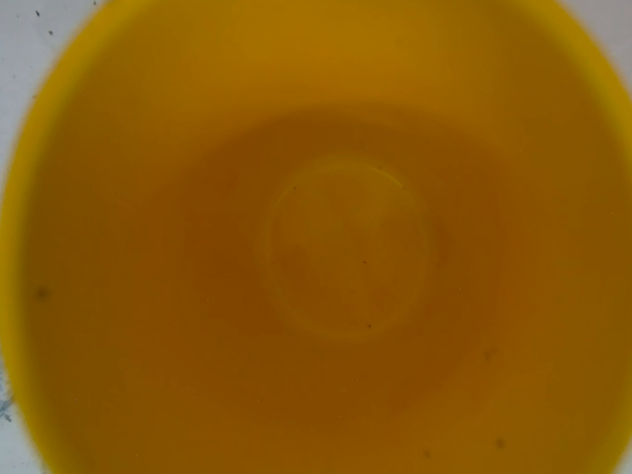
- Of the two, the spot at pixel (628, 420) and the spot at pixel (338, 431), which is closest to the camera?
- The spot at pixel (628, 420).
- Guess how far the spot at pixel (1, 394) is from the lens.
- 6.7 in.
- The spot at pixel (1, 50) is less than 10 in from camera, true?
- Yes.
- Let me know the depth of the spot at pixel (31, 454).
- 6.8 in.
